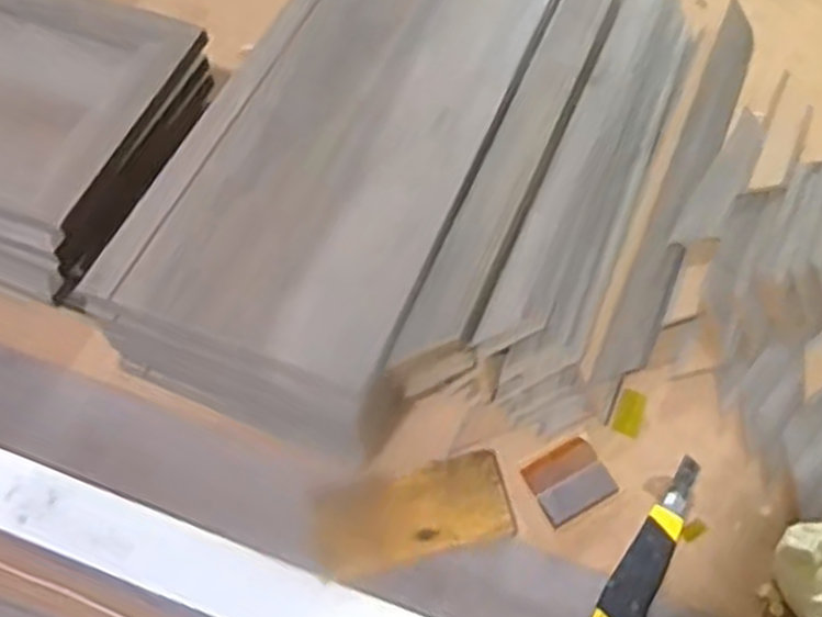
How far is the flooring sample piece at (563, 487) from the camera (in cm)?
71.3
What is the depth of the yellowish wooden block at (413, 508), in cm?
67.4
